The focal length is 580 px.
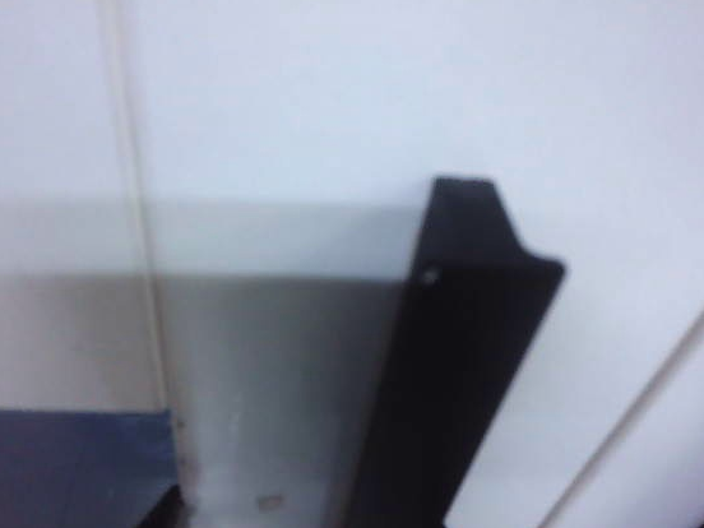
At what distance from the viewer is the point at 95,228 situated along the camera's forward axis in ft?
0.253

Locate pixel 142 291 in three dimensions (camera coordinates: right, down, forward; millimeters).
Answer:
(-30, 4, 82)

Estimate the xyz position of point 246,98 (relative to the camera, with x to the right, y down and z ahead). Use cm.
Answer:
(-1.2, -1.9, 6.7)

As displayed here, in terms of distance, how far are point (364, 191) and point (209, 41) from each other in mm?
25

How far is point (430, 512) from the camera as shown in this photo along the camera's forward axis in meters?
0.087

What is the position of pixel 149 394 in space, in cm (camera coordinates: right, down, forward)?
(-3.3, 2.2, 9.5)

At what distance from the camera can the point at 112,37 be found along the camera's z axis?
0.206 ft

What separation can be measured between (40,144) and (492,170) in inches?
2.18

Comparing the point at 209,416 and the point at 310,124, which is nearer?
the point at 310,124

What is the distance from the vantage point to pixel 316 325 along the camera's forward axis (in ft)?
0.277

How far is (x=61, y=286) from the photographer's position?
0.272ft

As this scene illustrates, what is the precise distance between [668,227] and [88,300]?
8.1 centimetres

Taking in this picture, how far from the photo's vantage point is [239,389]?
9.2 cm

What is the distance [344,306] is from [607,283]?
3.8 centimetres

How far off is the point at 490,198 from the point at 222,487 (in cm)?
7.2

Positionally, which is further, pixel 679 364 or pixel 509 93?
pixel 679 364

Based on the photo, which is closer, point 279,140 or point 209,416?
point 279,140

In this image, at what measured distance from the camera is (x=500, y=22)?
0.205 feet

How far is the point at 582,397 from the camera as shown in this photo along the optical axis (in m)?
0.098

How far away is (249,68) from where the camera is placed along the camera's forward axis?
65mm
